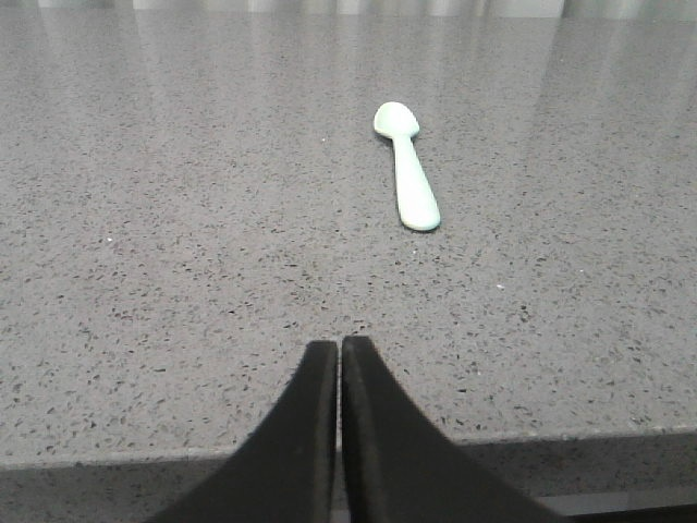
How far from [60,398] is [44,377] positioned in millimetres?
13

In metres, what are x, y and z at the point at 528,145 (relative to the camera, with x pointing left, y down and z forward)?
(-0.139, -0.067, 0.390)

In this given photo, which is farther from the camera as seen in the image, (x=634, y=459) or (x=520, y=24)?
(x=520, y=24)

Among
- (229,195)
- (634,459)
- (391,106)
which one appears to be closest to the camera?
(634,459)

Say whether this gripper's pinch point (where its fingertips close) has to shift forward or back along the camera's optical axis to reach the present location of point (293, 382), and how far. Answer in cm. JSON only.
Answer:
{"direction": "back", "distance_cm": 2.5}

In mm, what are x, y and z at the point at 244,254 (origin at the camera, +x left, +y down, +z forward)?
(46, 8, 270)

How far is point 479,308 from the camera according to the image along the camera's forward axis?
0.242 meters

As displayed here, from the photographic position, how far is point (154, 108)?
1.394 feet

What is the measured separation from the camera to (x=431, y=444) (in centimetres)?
7.6

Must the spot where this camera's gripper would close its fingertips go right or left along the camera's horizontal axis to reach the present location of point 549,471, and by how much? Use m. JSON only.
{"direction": "right", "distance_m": 0.078}

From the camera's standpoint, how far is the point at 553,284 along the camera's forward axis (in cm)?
25.8

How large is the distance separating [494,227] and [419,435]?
0.772 ft

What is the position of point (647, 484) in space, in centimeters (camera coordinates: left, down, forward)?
(-12.1, 9.6, 21.1)

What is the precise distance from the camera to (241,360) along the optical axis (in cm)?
21.2

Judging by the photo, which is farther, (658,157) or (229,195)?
(658,157)

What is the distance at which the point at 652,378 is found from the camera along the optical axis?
0.212m

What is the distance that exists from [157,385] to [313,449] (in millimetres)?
143

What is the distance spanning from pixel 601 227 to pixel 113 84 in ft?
1.302

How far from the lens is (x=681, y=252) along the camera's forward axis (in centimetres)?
28.4

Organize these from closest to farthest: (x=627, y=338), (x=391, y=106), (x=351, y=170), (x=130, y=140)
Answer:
(x=627, y=338)
(x=351, y=170)
(x=130, y=140)
(x=391, y=106)

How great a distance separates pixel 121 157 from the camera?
0.353m

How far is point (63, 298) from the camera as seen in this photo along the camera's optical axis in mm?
238

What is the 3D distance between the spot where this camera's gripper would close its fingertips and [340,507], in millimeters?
93

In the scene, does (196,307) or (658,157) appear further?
(658,157)

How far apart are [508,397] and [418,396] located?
33 millimetres

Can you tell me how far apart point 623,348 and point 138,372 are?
19.5 cm

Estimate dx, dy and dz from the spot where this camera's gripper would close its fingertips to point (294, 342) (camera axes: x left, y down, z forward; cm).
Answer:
(1.7, 1.3, 10.0)
